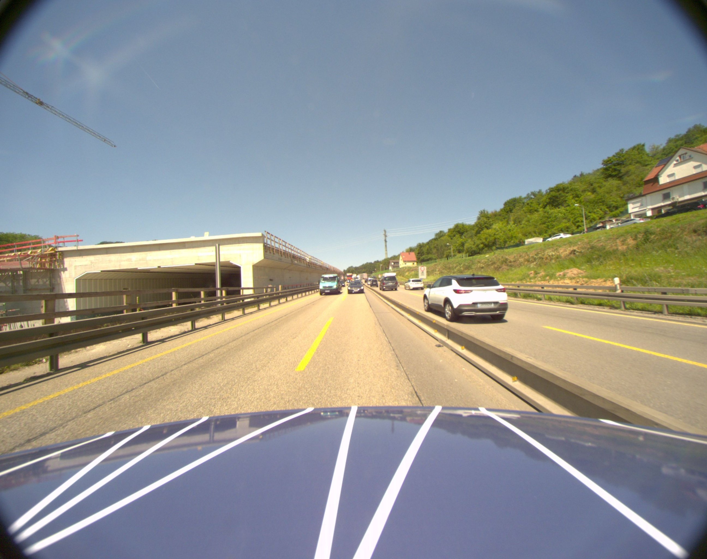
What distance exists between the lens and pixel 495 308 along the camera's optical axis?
6.27m

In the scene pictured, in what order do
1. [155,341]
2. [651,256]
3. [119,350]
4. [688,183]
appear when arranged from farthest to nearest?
[688,183] → [651,256] → [155,341] → [119,350]

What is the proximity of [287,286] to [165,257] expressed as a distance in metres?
11.7

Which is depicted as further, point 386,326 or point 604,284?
point 604,284

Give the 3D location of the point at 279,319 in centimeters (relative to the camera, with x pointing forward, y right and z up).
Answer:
(1136, -345, -169)

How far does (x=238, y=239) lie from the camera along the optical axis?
77.3 feet

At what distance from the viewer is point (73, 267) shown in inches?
930

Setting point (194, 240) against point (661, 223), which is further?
point (661, 223)

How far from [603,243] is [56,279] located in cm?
6067

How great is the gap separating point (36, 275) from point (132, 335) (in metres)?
30.5

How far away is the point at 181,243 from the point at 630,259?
4383 centimetres

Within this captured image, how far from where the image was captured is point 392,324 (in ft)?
29.6

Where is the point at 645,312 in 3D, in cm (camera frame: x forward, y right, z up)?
(896, 1049, -110)

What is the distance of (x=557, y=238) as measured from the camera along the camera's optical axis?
150 feet

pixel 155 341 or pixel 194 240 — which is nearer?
pixel 155 341

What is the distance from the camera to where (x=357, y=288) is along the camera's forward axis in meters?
28.0

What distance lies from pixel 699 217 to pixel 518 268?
17.2 metres

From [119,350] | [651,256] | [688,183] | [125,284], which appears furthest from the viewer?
[688,183]

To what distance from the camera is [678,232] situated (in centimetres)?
2400

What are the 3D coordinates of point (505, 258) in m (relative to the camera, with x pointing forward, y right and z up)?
(46.95, 28.49, 4.57)

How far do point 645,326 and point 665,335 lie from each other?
1.15m

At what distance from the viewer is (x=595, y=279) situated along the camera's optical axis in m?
16.7

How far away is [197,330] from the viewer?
921cm
